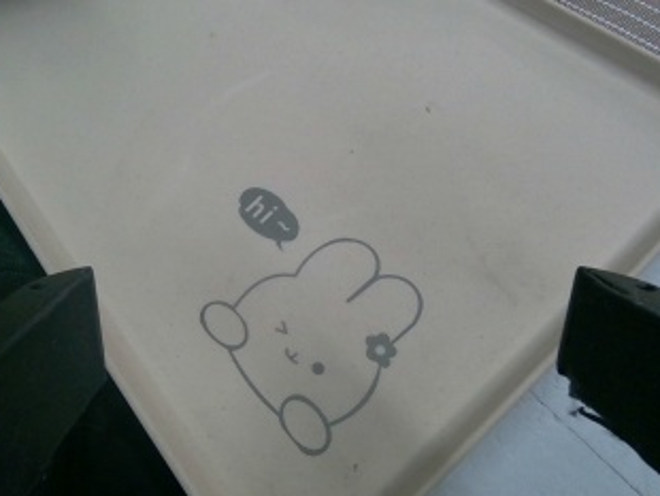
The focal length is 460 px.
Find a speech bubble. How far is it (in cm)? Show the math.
Location: (269, 216)
Endpoints: (253, 230), (282, 201)
Apparent span = √((282 − 253)² + (230 − 201)²) = 41 px
Physical span ≈ 1.8 cm
Distance = focal length × physical span / apparent span = 460 × 1.8 / 41 = 20.2 cm
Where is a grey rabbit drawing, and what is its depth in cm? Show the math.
Location: (316, 341)
Endpoints: (251, 389), (397, 275)
Apparent span = √((397 − 251)² + (389 − 275)²) = 185 px
Physical span ≈ 7.0 cm
Distance = focal length × physical span / apparent span = 460 × 7.0 / 185 = 17.4 cm
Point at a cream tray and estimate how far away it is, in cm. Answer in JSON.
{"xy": [475, 160], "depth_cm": 20.3}
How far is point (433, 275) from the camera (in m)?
0.180
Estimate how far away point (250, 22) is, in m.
0.254
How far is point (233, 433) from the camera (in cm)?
15.9
